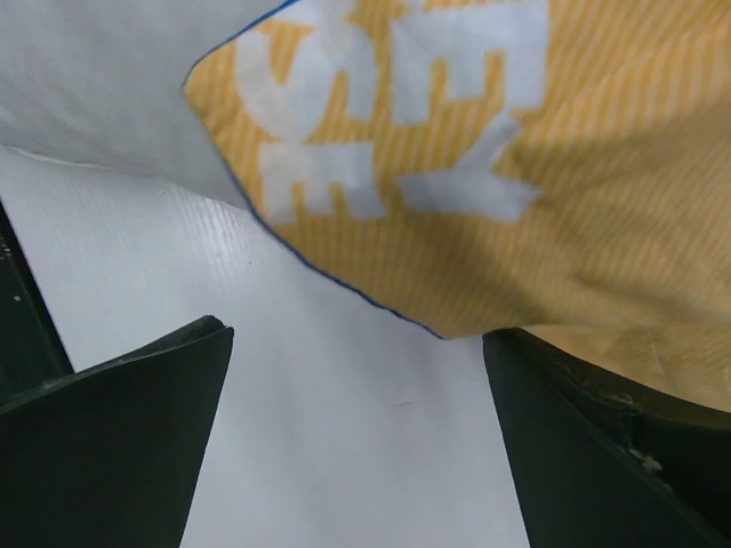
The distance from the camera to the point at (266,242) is 299 mm.
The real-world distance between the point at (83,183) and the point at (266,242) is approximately 126 mm.
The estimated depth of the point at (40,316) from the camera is 305 mm.
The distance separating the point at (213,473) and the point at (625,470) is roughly 318 mm.
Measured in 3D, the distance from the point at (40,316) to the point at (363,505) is 266 mm.
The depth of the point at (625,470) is 71 mm.
